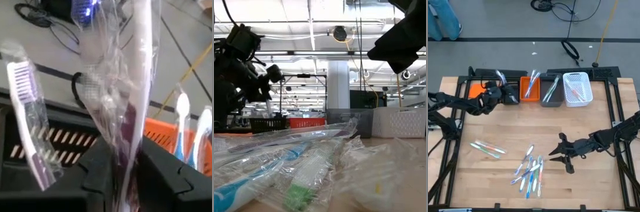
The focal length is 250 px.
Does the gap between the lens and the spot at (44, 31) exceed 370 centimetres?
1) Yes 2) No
2
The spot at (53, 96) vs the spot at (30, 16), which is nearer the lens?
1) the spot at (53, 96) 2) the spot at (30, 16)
1
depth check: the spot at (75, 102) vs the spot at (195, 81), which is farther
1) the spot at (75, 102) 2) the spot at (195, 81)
2
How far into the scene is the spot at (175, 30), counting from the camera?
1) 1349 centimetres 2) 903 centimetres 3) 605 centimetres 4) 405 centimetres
4
